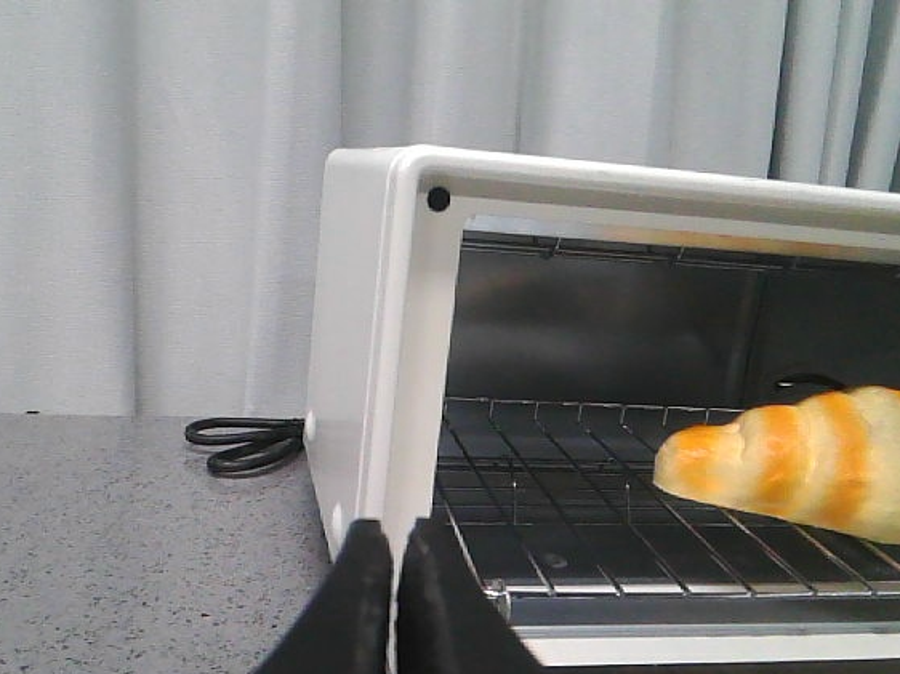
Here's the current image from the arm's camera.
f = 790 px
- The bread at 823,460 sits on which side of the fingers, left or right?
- To center on the bread at 823,460, the arm must translate right.
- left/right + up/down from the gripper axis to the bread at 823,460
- To center the bread at 823,460 on the tool axis, the gripper moves 15.8 cm to the right and 6.8 cm down.
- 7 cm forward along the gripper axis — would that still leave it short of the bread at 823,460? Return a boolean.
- true
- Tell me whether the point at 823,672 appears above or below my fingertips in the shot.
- In the shot, the point at 823,672 is below the fingertips.
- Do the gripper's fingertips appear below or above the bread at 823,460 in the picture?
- The gripper's fingertips appear below the bread at 823,460 in the picture.
